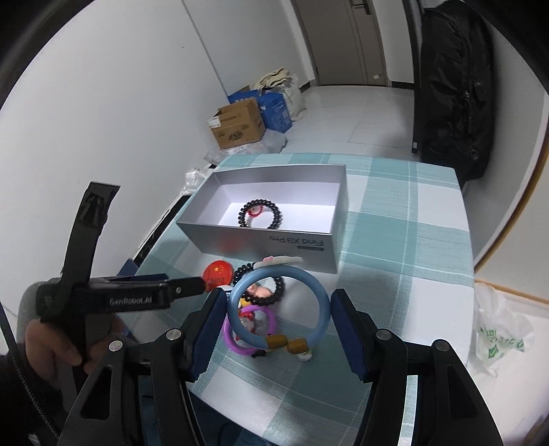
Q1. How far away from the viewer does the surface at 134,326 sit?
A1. 22.4 centimetres

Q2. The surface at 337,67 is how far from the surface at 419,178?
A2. 236.8 centimetres

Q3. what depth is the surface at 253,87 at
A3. 130.3 centimetres

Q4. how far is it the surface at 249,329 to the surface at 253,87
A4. 166.1 centimetres

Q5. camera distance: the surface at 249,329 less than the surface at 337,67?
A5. Yes

